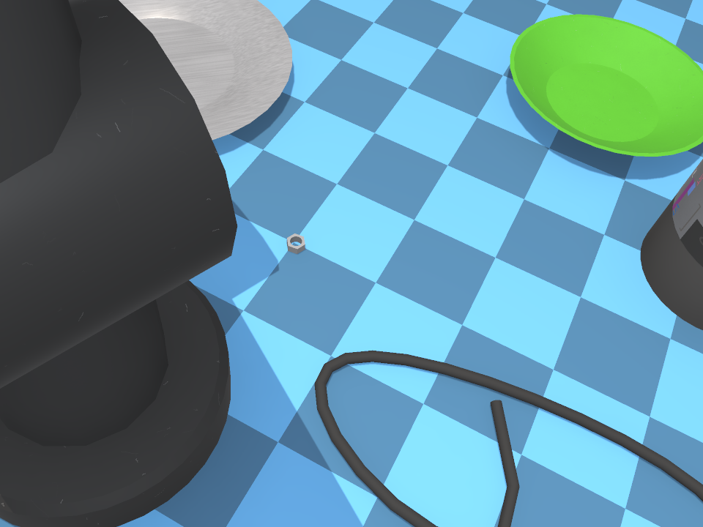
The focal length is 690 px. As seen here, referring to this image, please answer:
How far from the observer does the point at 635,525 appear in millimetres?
319

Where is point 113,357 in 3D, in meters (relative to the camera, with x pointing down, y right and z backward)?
(0.033, -0.084, -0.242)

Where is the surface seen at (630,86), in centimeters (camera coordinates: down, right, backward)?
(-12.9, 20.3, -50.0)

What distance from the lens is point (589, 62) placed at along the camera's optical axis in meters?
0.510

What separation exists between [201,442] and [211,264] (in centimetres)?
9.9

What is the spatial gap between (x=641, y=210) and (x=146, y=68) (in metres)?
0.346

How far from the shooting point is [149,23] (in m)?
0.483

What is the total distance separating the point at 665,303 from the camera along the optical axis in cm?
39.3

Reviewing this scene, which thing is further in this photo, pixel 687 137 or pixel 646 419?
pixel 687 137

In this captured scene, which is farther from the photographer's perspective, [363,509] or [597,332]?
[597,332]

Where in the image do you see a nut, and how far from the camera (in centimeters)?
(296,239), 39.0 centimeters

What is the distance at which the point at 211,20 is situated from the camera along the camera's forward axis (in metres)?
0.487

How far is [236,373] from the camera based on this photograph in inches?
13.44

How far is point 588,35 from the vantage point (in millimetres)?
511

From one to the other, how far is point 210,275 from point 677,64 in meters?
0.368

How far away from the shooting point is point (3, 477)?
0.879 feet

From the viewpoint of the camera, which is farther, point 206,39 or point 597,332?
point 206,39

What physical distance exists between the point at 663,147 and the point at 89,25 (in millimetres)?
376
